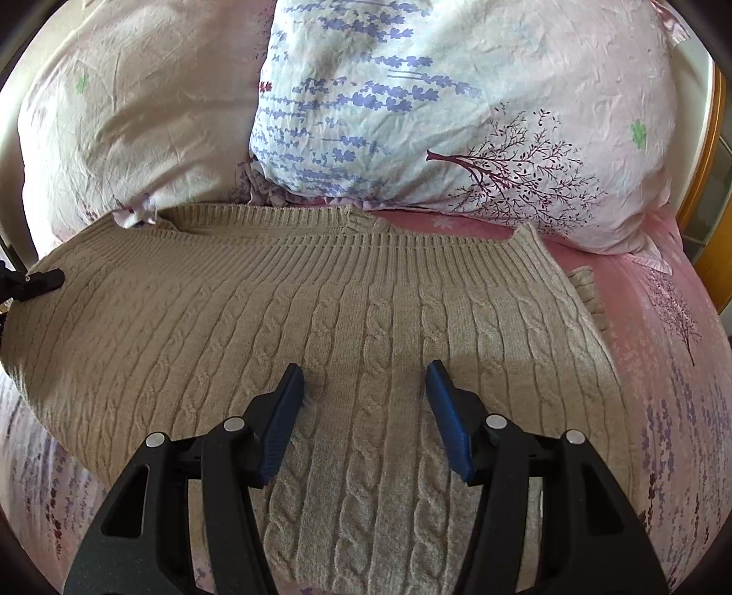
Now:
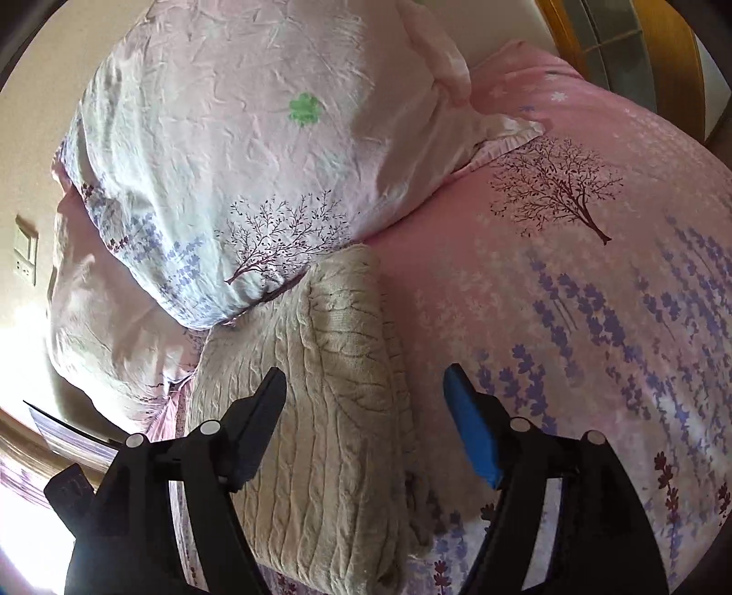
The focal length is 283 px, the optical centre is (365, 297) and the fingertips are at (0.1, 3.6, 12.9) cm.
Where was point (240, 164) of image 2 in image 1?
[585, 100]
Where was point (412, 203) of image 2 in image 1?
[606, 250]
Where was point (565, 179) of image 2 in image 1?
[681, 314]
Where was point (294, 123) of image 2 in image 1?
[631, 132]
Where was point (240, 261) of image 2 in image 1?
[475, 152]
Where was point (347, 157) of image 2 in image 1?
[630, 188]
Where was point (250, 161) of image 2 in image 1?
[593, 110]
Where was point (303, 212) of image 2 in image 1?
[581, 184]
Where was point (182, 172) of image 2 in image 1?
[525, 37]
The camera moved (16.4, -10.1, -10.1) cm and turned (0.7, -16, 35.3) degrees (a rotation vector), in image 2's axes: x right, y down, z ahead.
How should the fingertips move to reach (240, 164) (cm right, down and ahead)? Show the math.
Same point in image 1: (585, 100)
Lens distortion: too large to triangulate
Depth ≈ 18.1 cm
Right of the camera ≈ -9.4 cm
Down from the camera ≈ -10.0 cm
From the fingertips = (right, down, depth) - fingertips = (-9.4, -10.0, 18.1) - (0.1, 3.6, 12.9) = (-9.5, -13.6, 5.2) cm
Between the fingers? no
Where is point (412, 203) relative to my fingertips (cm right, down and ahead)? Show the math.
Same point in image 1: (606, 250)
Lens distortion: too large to triangulate
Depth ≈ 23.0 cm
Right of the camera ≈ 4.0 cm
Down from the camera ≈ -8.0 cm
From the fingertips = (right, down, depth) - fingertips = (4.0, -8.0, 23.0) - (0.1, 3.6, 12.9) = (3.9, -11.6, 10.1) cm
Between the fingers? no
